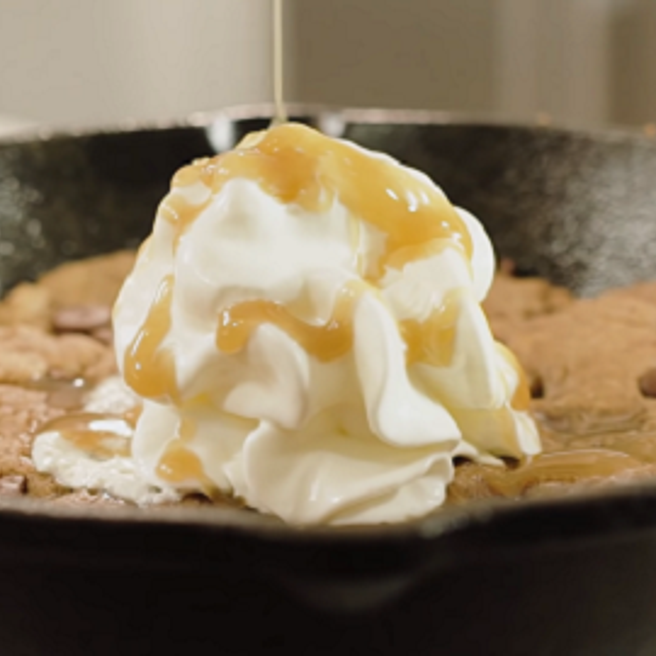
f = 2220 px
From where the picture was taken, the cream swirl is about 15.2 inches away.
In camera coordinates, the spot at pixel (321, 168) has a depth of 15.9 inches.
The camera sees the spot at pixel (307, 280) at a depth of 15.5 inches.
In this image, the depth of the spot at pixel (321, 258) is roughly 15.6 inches.
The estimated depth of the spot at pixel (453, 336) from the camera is 15.5 inches.
